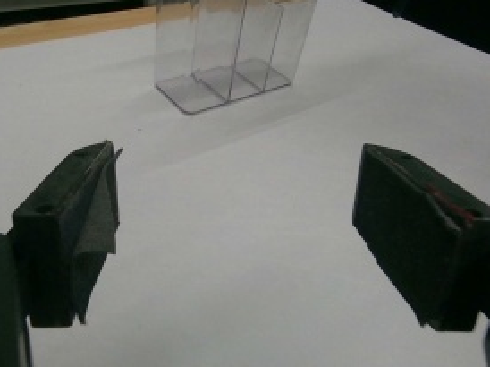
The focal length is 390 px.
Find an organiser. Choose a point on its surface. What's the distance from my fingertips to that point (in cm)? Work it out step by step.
Where the fingertips would meet: at (231, 178), depth ~ 11.4 cm
Organiser: at (233, 11), depth ~ 28.3 cm
Forward = object depth - fingertip depth = 28.3 - 11.4 = 16.9 cm
Right of the fingertips ~ 1.5 cm
Down from the fingertips ~ -11.0 cm
Total distance = sqrt(forward**2 + right**2 + down**2) = sqrt(16.9**2 + 1.5**2 + (-11.0)**2) = 20.2 cm
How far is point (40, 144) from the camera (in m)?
0.277
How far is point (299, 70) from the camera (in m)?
0.409
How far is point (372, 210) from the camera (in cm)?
9.2
